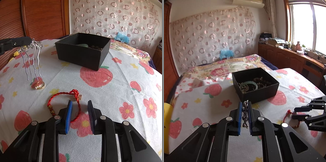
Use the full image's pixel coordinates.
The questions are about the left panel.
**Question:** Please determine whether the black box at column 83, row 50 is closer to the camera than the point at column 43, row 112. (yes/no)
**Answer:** No

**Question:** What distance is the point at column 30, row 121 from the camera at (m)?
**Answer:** Roughly 0.101 m from the viewpoint.

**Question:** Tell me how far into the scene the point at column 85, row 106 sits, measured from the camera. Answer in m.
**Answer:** About 0.126 m from the camera.

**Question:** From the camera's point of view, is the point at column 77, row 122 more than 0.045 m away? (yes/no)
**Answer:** Yes

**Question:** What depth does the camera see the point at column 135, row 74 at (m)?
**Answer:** It's about 0.180 m away.

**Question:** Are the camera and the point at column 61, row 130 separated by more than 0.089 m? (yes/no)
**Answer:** No

